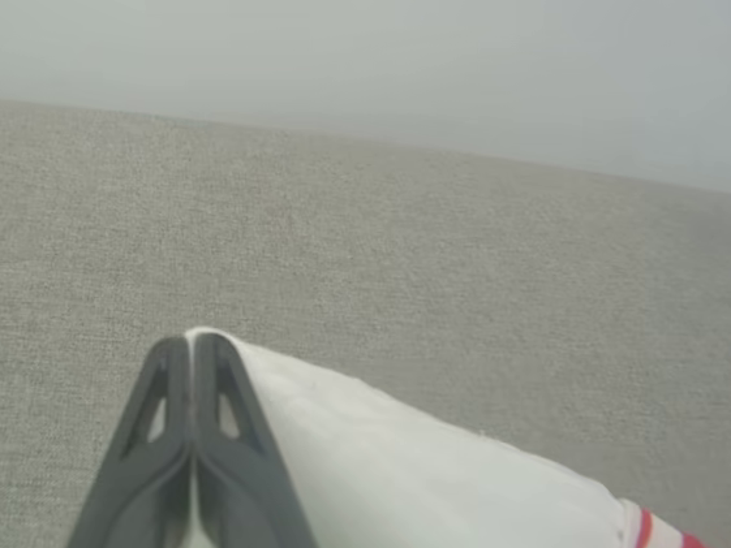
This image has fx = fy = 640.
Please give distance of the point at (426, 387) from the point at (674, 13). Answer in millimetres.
Roughly 521 millimetres

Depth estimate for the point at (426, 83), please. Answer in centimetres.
Roughly 62 centimetres

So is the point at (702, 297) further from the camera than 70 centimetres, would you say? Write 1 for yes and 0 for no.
0

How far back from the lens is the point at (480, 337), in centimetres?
Roughly 30 centimetres

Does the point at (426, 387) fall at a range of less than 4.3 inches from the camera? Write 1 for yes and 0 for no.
0

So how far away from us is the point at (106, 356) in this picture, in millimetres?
Roughly 225 millimetres

